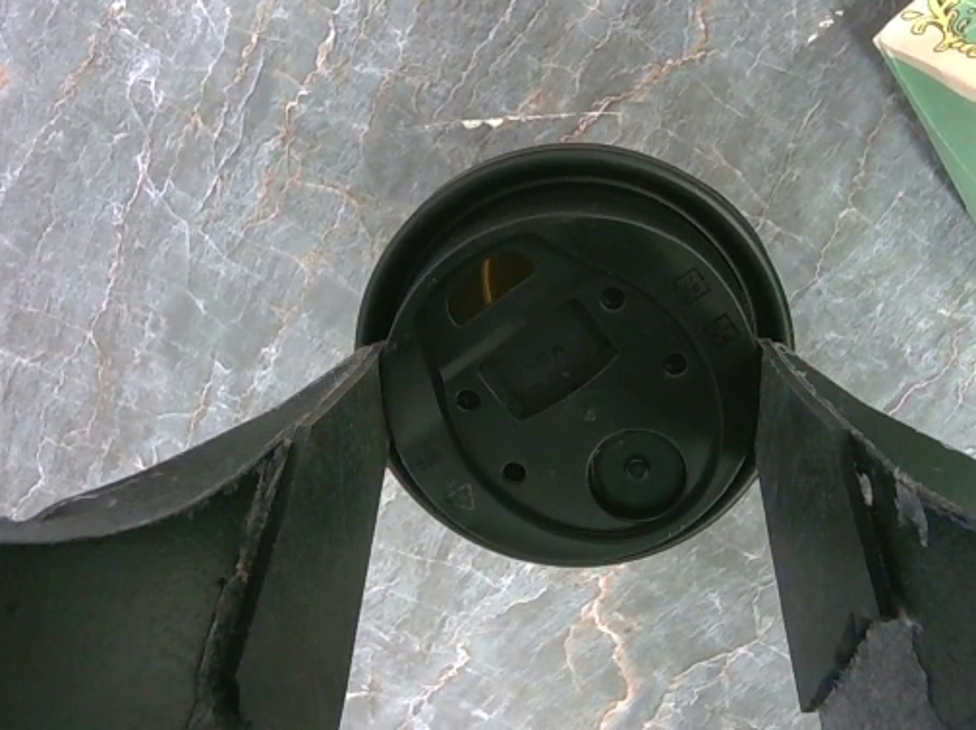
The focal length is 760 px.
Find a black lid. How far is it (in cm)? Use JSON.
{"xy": [573, 354], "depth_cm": 14.6}
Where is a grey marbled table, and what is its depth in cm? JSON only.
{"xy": [186, 35], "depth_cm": 23.2}
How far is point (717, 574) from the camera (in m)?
0.262
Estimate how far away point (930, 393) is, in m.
0.247
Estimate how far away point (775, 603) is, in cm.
26.4
